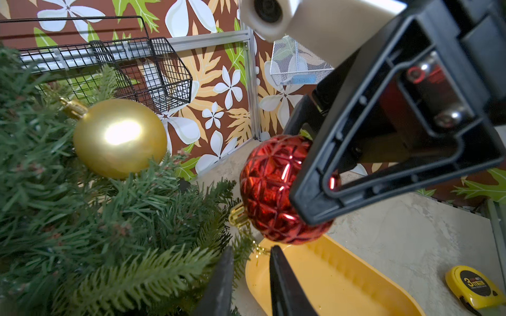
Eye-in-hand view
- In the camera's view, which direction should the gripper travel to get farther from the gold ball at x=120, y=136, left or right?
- Right.
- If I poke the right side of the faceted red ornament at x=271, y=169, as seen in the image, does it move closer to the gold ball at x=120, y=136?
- Yes.
